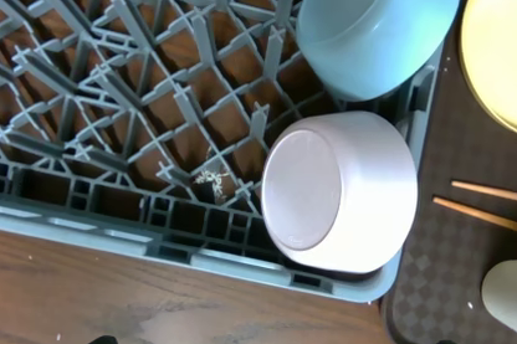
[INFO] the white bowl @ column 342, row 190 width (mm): 106
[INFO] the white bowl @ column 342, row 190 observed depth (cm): 23.6
